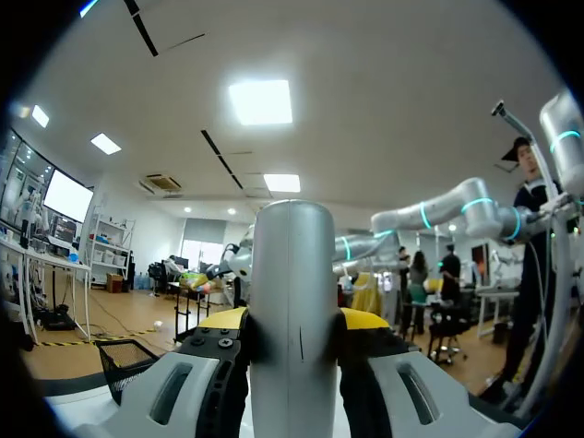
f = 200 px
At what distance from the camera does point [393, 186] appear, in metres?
3.175
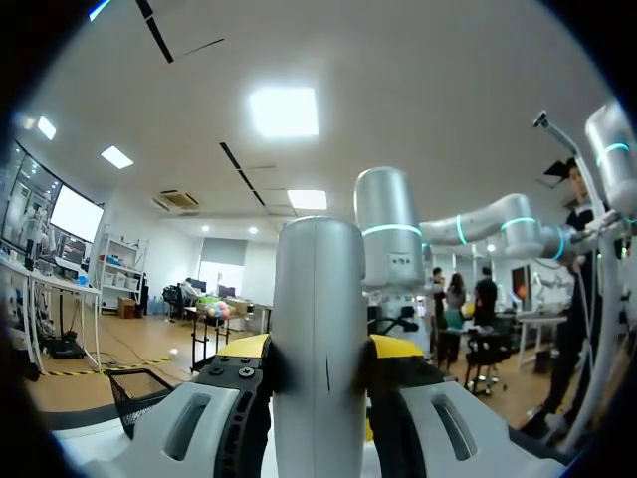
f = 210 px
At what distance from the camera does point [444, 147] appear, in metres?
1.944
